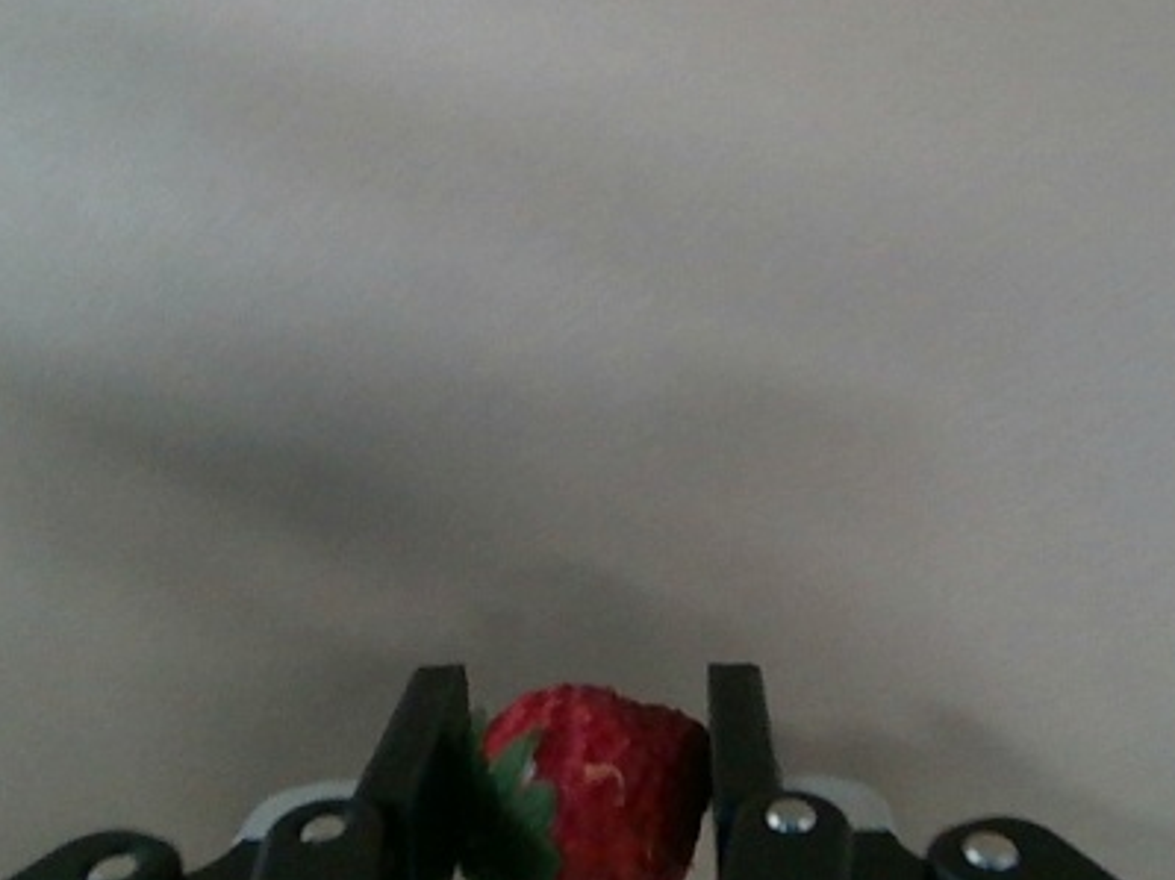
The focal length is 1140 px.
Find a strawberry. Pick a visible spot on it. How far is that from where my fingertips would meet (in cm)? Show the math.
Where the fingertips would meet: pixel (585, 725), depth ≈ 16.4 cm
Strawberry: pixel (590, 790), depth ≈ 12.7 cm
Forward = object depth − fingertip depth = 12.7 − 16.4 = -3.7 cm
Right of the fingertips ≈ 0.3 cm
Down from the fingertips ≈ -0.6 cm
Straight-line distance = √(forward² + right² + down²) = √((-3.7)² + 0.3² + (-0.6)²) = 3.8 cm
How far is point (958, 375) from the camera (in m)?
0.212
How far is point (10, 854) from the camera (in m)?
0.250
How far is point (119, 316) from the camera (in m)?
0.264
